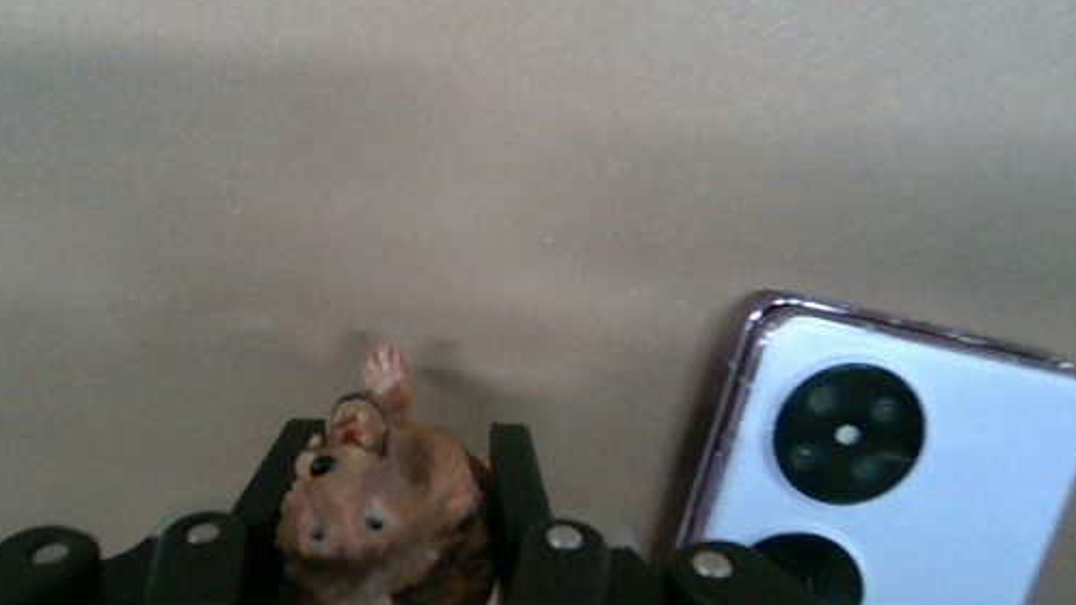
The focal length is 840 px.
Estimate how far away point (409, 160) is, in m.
0.18
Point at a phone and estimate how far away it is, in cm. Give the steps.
Location: (906, 491)
Endpoints: (717, 411), (1048, 548)
Span in pixels = √((1048 − 717)² + (548 − 411)²) = 358 px
Physical span ≈ 7.6 cm
Depth = focal length × physical span / span in pixels = 840 × 7.6 / 358 = 17.8 cm
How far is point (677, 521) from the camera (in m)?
0.19
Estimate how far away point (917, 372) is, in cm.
16.8
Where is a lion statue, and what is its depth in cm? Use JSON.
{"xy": [383, 515], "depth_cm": 11.1}
